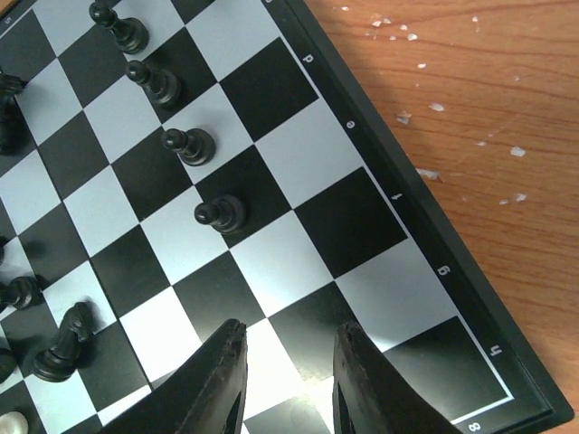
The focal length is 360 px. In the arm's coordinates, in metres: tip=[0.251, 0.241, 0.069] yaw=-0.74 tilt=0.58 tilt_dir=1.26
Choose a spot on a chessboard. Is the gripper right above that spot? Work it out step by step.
Chessboard: at (346, 239)
Going straight down, the gripper lands at: (323, 303)
Offset right in the image: about 0.010 m
Offset up in the image: about 0.025 m
Image right, in the arm's axes = (cos(yaw), sin(yaw)) = (cos(-0.74), sin(-0.74)) = (0.738, -0.674)
Image up, in the arm's axes = (-sin(yaw), cos(yaw)) = (0.674, 0.738)
Move = offset right * image right + offset up * image up = 0.010 * (0.738, -0.674) + 0.025 * (0.674, 0.738) = (0.024, 0.012) m
Target = tip + move = (0.251, 0.241) + (0.024, 0.012) = (0.275, 0.253) m
Distance to move = sqrt(0.024^2 + 0.012^2) = 0.027 m
Lined up (within 0.02 m)? 0.027 >= 0.02, so no
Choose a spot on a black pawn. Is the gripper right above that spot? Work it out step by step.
Black pawn: at (223, 212)
Going straight down, the gripper lands at: (323, 303)
Offset right in the image: about -0.035 m
Offset up in the image: about 0.036 m
Image right, in the arm's axes = (cos(yaw), sin(yaw)) = (cos(-0.74), sin(-0.74)) = (0.738, -0.674)
Image up, in the arm's axes = (-sin(yaw), cos(yaw)) = (0.674, 0.738)
Move = offset right * image right + offset up * image up = -0.035 * (0.738, -0.674) + 0.036 * (0.674, 0.738) = (-0.002, 0.050) m
Target = tip + move = (0.251, 0.241) + (-0.002, 0.050) = (0.249, 0.291) m
Distance to move = sqrt((-0.002)^2 + 0.050^2) = 0.050 m
Lined up (within 0.02 m)? 0.050 >= 0.02, so no
